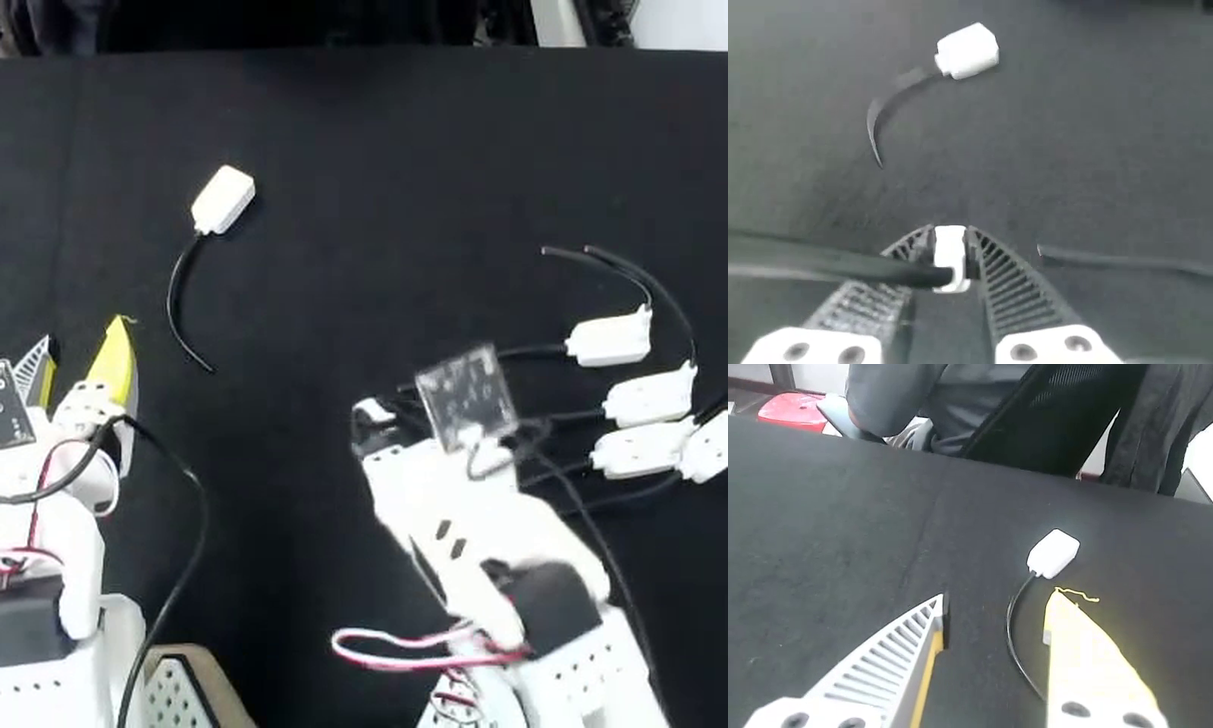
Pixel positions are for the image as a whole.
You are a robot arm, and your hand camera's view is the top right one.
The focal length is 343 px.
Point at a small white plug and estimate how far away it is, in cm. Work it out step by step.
Pixel: (951, 259)
Opposite edges: (933, 259), (965, 259)
Size in the image = 965 − 933 = 32 px
Physical size ≈ 1.0 cm
Depth = focal length × physical size ÷ size in the image = 343 × 1.0 ÷ 32 = 10.7 cm
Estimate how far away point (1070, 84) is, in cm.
27.7
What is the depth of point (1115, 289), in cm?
19.4
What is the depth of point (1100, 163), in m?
0.24
